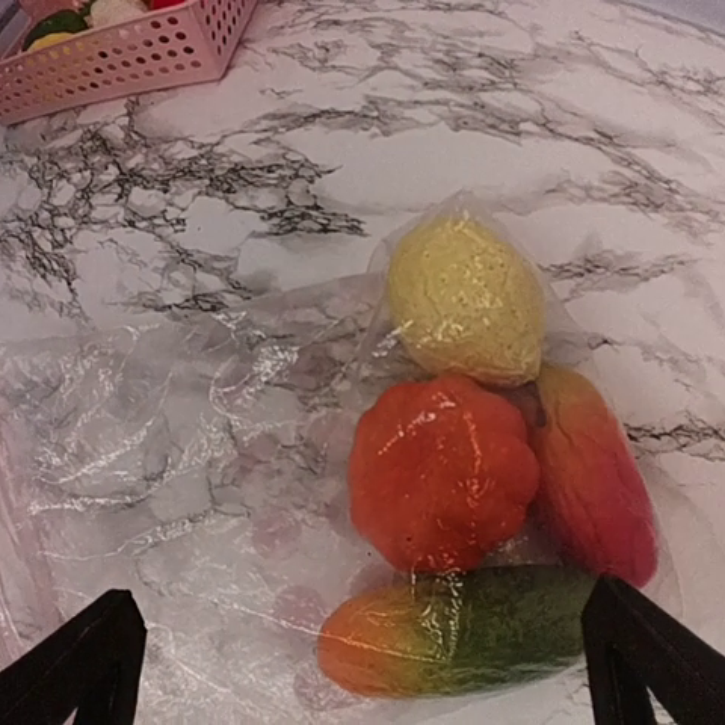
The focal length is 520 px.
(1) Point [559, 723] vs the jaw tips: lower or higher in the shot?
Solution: Lower.
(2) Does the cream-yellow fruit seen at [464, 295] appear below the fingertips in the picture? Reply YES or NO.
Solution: NO.
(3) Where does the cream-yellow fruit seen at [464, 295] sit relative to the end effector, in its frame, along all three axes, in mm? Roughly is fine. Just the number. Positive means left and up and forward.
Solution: -42, 20, 132
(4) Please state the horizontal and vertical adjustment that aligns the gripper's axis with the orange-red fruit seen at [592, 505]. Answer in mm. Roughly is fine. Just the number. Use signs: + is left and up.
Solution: -91, -45
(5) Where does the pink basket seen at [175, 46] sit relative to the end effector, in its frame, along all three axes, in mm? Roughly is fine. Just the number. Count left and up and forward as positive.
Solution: 138, 153, 344
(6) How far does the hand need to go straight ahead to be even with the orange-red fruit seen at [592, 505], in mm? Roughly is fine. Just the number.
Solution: 77
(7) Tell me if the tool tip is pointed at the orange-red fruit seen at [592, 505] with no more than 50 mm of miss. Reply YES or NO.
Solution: NO.
